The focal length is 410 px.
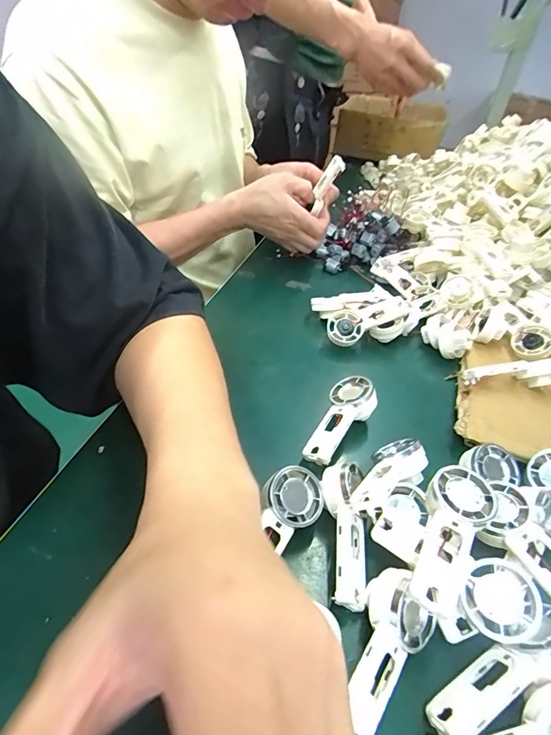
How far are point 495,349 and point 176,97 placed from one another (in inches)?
19.86

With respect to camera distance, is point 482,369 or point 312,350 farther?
point 312,350

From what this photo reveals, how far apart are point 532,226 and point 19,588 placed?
65.6 centimetres

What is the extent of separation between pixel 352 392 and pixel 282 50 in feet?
2.48

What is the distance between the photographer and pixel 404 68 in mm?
623

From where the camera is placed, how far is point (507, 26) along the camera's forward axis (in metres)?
0.86

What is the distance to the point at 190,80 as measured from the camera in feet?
1.76

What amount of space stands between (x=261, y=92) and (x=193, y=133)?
0.39m

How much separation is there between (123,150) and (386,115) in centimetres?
73.7

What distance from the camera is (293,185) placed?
0.55 metres

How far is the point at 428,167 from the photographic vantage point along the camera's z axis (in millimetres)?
851

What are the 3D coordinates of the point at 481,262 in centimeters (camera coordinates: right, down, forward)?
(25.9, -13.2, 51.4)

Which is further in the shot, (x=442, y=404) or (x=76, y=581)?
(x=442, y=404)

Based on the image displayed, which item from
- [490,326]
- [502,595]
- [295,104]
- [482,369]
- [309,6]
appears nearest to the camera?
[502,595]

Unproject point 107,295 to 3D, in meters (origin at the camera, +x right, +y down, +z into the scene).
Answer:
(-0.111, -0.048, 0.270)

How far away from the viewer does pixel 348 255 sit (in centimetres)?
62.9

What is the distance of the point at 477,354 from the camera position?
0.45 metres

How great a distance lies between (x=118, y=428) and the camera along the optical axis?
1.084ft

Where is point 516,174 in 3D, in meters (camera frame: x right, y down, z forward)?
(0.331, -0.265, 0.561)

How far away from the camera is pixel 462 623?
0.776ft

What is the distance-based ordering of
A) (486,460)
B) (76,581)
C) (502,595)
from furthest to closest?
(486,460) → (76,581) → (502,595)

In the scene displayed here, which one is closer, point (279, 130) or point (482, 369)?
point (482, 369)

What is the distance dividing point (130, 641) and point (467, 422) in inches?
12.75
